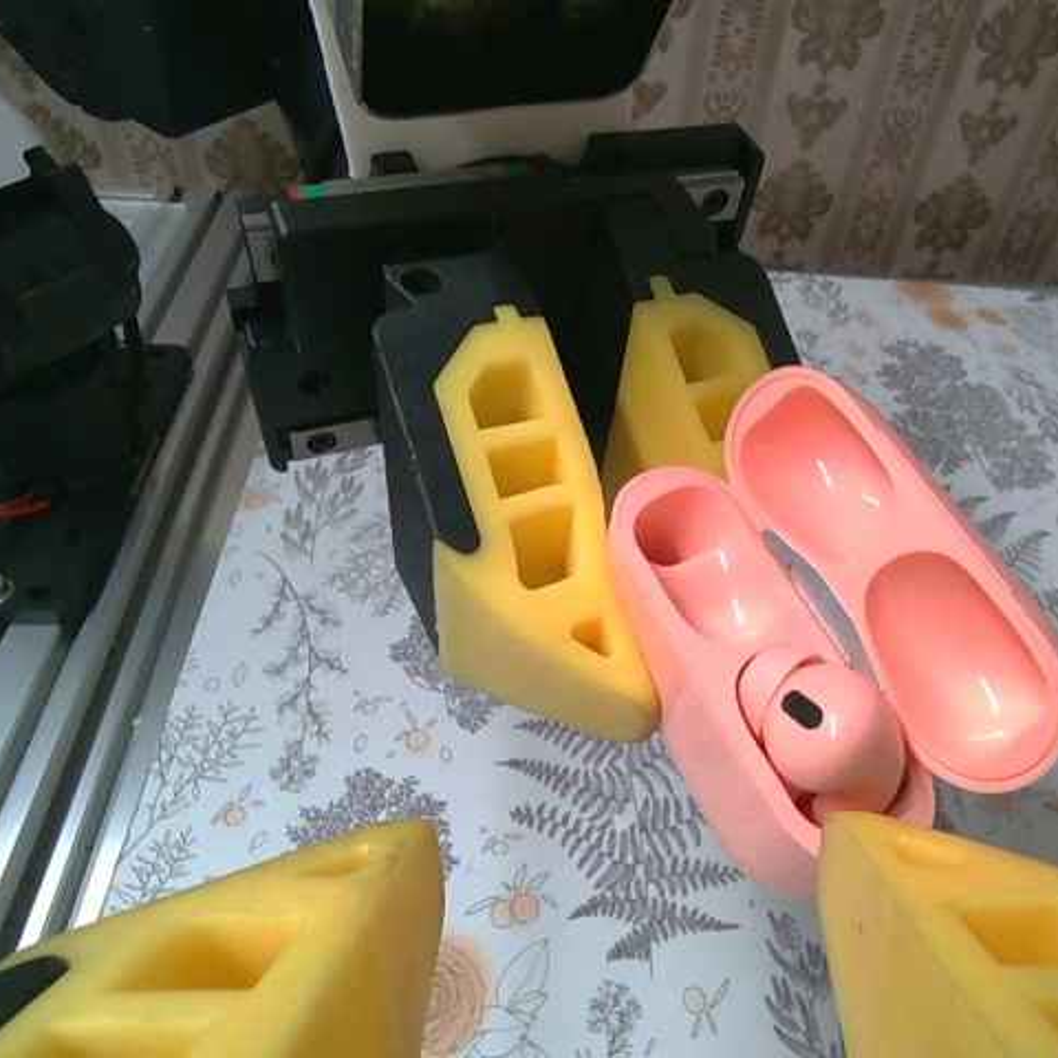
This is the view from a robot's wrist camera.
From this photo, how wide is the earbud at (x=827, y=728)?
0.019 meters
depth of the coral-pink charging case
0.102 meters
